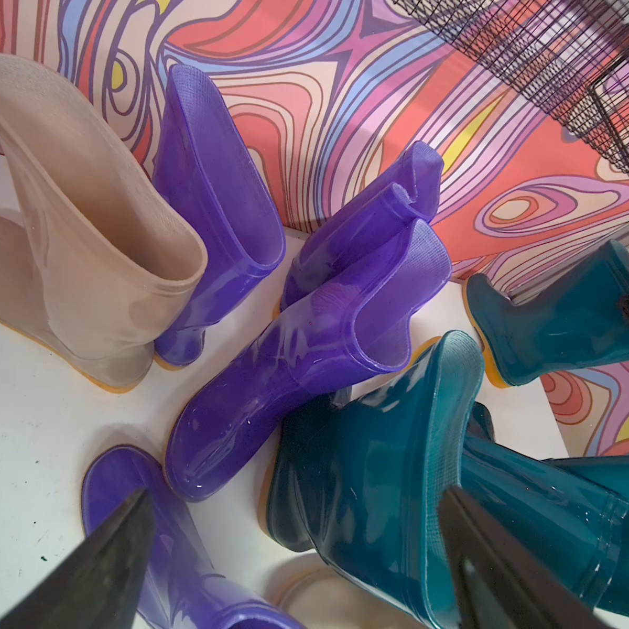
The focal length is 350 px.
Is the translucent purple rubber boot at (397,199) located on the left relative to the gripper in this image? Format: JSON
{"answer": false}
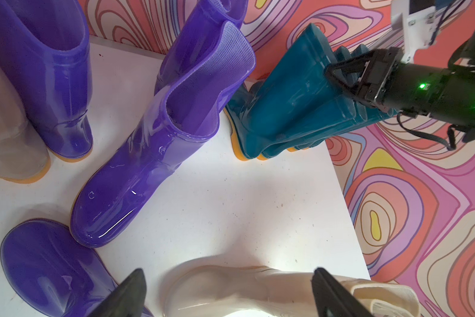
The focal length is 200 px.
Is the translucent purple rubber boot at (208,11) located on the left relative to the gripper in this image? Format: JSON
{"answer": true}
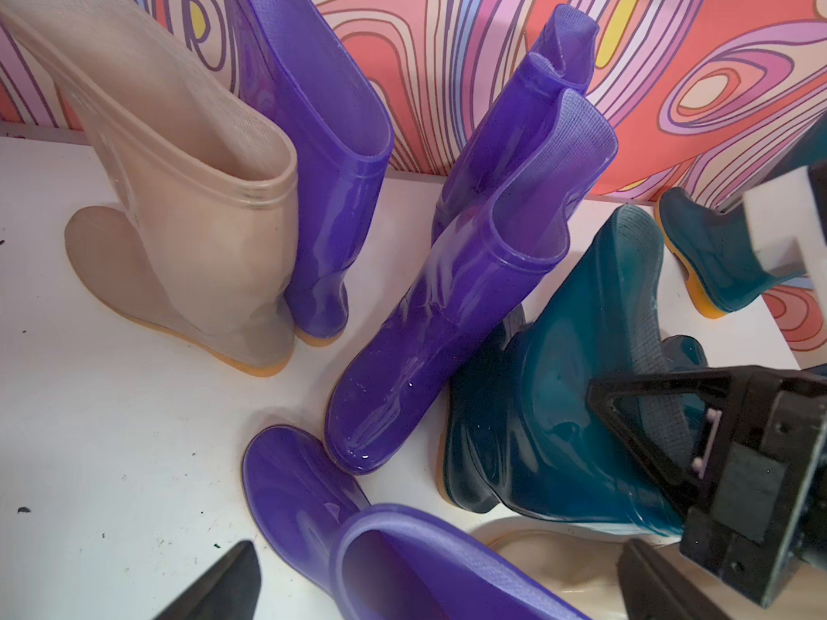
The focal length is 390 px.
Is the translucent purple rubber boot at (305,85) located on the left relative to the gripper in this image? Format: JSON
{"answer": true}
